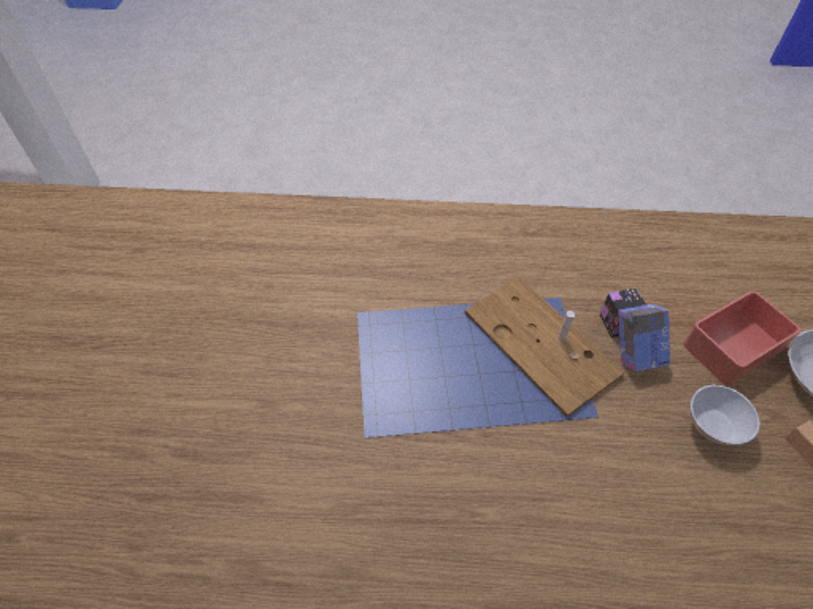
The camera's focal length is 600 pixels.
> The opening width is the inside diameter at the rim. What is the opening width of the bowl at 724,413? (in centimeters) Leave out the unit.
8.0
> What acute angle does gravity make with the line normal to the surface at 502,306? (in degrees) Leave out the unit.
1
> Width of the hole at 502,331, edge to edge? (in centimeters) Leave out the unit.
2.8
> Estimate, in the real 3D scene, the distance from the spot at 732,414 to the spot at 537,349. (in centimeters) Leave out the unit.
26.9
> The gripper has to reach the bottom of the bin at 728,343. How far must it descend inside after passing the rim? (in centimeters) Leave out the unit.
4.6
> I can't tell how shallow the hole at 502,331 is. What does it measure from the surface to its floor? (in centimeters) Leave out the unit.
0.8
